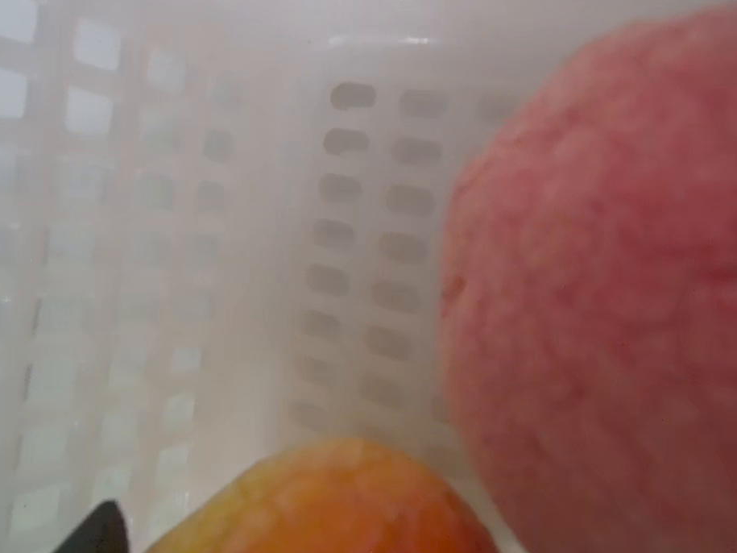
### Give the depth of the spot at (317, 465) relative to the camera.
7.9 cm

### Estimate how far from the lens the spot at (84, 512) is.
9.3 cm

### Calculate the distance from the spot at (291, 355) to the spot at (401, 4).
7.2 cm

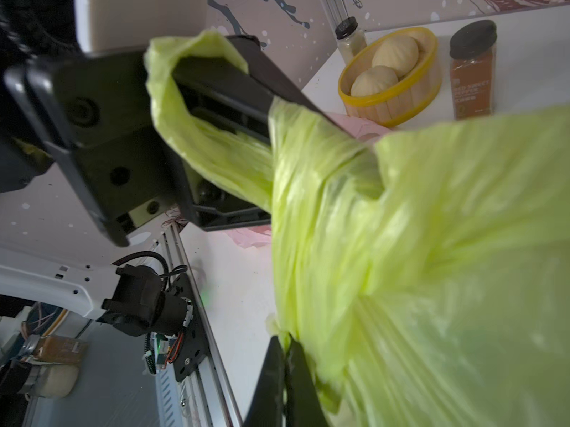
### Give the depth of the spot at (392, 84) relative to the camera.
38.9 cm

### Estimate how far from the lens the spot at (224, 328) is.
40.2 cm

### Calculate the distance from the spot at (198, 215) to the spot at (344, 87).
44.0 cm

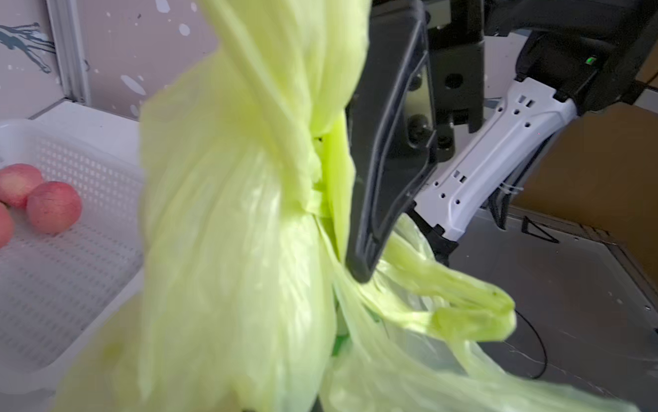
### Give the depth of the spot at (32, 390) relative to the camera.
24.1 cm

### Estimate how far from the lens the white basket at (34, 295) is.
37.4 cm

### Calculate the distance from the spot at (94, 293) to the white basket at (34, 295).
6.9 cm

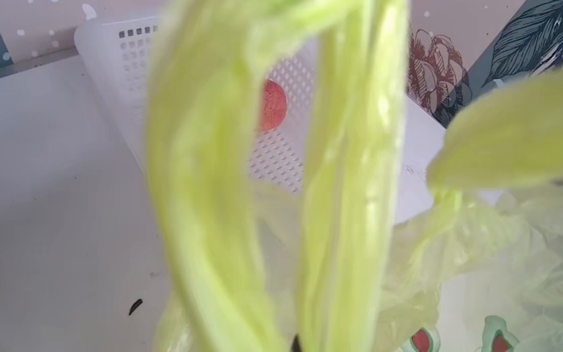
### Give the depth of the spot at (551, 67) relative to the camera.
54.8 cm

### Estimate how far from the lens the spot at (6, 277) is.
35.2 cm

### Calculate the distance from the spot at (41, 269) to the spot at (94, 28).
24.3 cm

